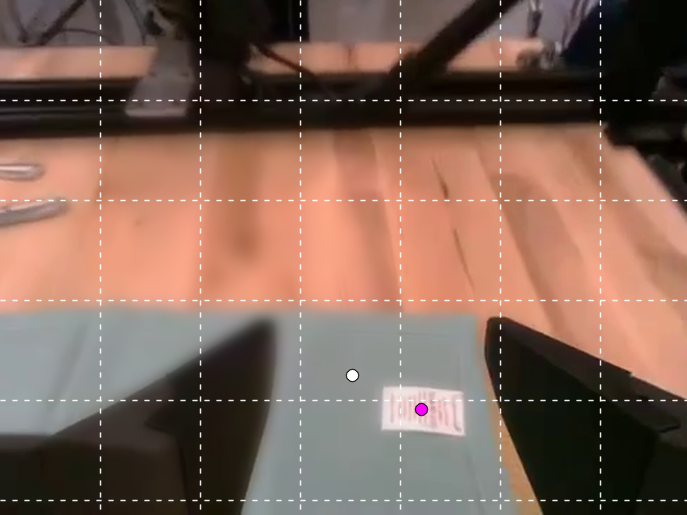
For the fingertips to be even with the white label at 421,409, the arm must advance 4.2 in.
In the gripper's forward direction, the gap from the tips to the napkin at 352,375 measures 4.9 in.
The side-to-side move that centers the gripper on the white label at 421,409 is 1.2 in to the right.
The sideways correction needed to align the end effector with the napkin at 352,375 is 0.2 in to the left.
